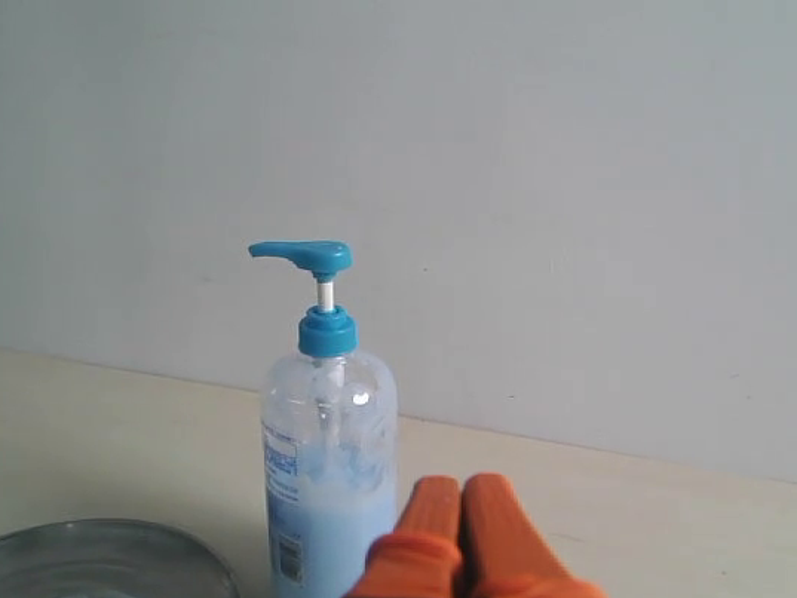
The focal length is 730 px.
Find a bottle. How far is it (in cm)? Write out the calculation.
Position in the image: (327, 490)
Edge pixels: (262, 438), (397, 429)
Span in the image = sqrt((397 - 262)^2 + (438 - 429)^2) = 135 px
True span ≈ 8.3 cm
Distance from the camera = focal length * true span / span in the image = 730 * 8.3 / 135 = 44.9 cm
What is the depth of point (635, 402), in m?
0.678
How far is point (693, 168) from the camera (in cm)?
58.1
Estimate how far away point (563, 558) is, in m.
0.566
